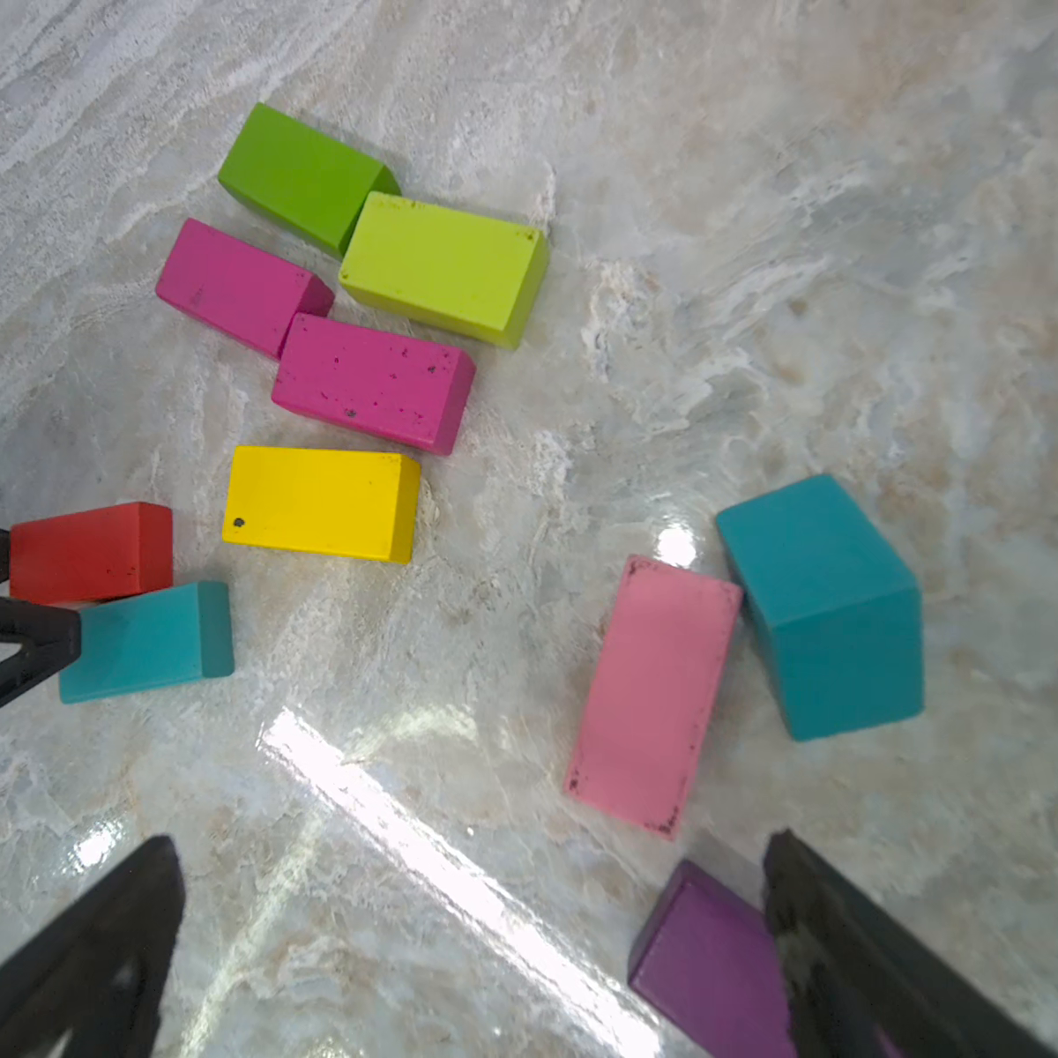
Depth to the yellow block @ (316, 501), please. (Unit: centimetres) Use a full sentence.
Relative to the camera, the yellow block @ (316, 501) sits at a depth of 18.3 centimetres.

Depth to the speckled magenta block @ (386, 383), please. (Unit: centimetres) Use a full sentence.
Relative to the camera, the speckled magenta block @ (386, 383) sits at a depth of 18.0 centimetres.

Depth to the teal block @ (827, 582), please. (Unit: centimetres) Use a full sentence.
Relative to the camera, the teal block @ (827, 582) sits at a depth of 13.1 centimetres.

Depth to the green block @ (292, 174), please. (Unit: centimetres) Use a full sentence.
Relative to the camera, the green block @ (292, 174) sits at a depth of 20.0 centimetres.

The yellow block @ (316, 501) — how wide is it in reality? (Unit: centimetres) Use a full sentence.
Width-wise, the yellow block @ (316, 501) comes in at 2.9 centimetres.

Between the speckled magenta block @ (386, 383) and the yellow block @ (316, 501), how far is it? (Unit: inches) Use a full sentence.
The Euclidean distance from the yellow block @ (316, 501) to the speckled magenta block @ (386, 383) measures 1.6 inches.

